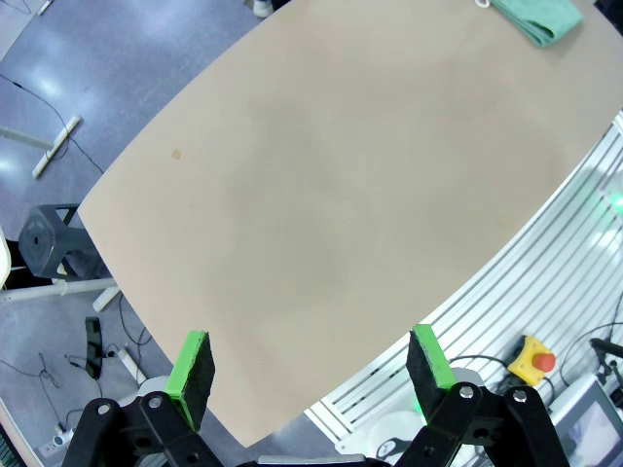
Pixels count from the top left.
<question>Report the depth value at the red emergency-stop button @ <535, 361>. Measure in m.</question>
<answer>0.549</answer>
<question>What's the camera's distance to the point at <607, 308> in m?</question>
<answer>0.593</answer>
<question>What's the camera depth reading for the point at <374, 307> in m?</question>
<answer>0.545</answer>
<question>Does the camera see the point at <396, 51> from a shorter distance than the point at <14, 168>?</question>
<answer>Yes</answer>
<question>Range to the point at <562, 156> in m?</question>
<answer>0.501</answer>
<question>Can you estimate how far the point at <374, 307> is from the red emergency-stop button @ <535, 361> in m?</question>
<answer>0.351</answer>
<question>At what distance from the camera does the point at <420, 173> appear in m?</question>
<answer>0.541</answer>
